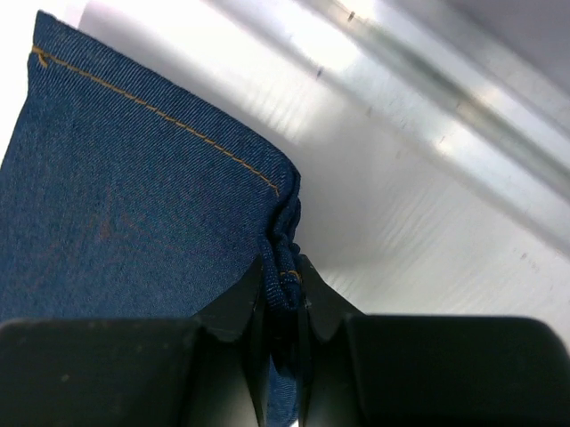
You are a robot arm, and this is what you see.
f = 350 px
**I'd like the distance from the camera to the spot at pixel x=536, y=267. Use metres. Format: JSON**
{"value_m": 0.138}

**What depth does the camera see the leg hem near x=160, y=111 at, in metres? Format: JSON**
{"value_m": 0.136}

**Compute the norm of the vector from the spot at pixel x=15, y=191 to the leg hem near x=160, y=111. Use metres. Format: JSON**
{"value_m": 0.081}

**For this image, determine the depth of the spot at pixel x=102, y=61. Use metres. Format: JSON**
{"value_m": 0.132}

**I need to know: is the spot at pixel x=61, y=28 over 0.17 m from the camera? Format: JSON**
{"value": false}

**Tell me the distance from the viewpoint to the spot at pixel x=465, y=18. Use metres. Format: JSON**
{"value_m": 0.120}

